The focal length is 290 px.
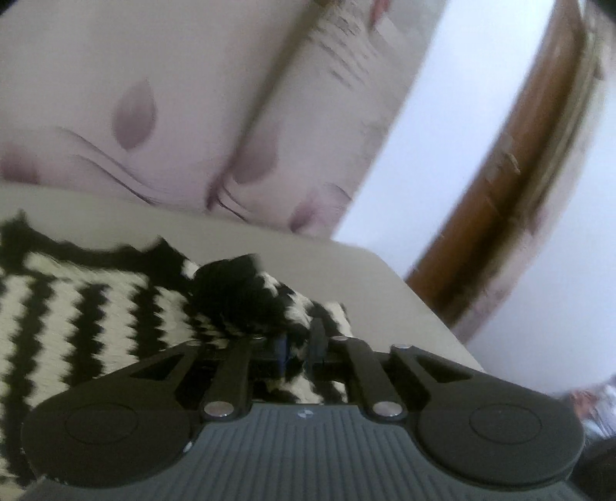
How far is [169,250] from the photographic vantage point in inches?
9.93

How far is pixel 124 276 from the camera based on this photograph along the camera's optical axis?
0.197 meters

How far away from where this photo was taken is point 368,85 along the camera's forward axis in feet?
1.167

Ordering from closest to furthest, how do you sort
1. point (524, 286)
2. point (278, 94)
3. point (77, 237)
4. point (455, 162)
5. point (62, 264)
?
1. point (62, 264)
2. point (77, 237)
3. point (278, 94)
4. point (455, 162)
5. point (524, 286)

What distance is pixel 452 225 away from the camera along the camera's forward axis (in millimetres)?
818

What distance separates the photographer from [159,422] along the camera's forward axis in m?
0.049

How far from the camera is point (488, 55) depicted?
0.444m

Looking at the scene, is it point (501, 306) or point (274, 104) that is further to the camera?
point (501, 306)

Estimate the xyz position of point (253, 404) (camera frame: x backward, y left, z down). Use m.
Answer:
(-0.061, 0.012, 0.036)

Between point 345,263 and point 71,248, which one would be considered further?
point 345,263

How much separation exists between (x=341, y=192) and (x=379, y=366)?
439mm

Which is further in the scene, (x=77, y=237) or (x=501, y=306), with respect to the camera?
(x=501, y=306)

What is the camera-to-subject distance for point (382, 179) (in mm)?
537

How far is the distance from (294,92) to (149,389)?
32.8 centimetres

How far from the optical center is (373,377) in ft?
0.235

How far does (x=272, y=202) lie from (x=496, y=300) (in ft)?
4.339

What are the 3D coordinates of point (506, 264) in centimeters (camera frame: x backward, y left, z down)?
(-98.8, -86.0, 4.2)

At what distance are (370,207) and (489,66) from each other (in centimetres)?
49.0

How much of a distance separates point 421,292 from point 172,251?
0.955m

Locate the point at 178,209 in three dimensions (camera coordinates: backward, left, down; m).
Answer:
(-0.352, 0.169, -0.060)

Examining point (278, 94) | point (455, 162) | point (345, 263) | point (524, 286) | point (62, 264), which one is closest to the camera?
point (62, 264)

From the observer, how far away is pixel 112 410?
0.048m

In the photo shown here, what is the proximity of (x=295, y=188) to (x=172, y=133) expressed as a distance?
19.7 centimetres
